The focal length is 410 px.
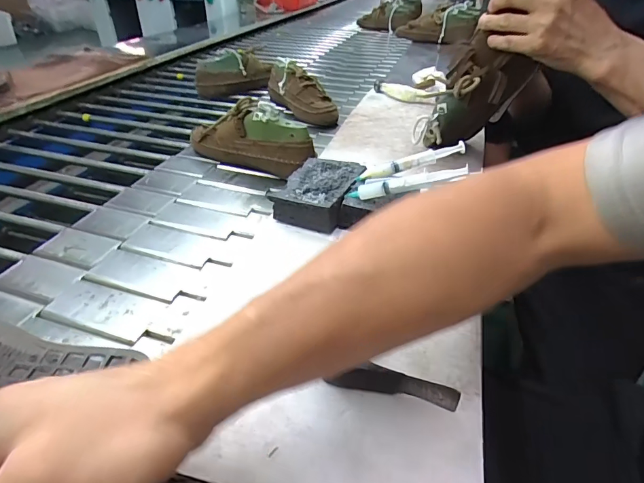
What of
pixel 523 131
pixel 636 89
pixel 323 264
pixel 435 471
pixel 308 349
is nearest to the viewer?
pixel 308 349

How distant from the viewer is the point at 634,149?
223mm

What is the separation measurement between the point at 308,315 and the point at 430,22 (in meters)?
1.494

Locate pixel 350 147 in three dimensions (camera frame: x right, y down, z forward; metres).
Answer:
(0.047, -0.153, 0.670)

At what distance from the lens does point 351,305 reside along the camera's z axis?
0.735 feet

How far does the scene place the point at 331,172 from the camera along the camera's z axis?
1.773 feet

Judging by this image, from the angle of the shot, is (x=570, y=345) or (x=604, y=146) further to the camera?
(x=570, y=345)

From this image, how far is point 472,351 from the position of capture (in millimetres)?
346

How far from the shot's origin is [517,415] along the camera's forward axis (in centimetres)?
44.3

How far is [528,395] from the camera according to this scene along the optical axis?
18.07 inches

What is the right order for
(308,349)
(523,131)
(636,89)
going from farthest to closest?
1. (523,131)
2. (636,89)
3. (308,349)

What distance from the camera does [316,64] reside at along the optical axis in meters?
1.382

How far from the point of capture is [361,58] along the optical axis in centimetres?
150.0

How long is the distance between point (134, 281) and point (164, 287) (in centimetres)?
4.2

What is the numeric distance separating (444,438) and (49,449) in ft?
0.783

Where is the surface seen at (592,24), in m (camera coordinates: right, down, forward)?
(0.303, -0.244, 0.461)

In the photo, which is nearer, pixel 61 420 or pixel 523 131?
pixel 61 420

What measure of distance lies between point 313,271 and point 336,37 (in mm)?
1939

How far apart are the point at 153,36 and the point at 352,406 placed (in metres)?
2.384

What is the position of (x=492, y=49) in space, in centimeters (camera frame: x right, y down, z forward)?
(21.7, -24.4, 52.2)

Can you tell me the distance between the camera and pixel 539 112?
79.6 centimetres

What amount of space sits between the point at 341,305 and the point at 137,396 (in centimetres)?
10.6

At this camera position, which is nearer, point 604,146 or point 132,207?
point 604,146
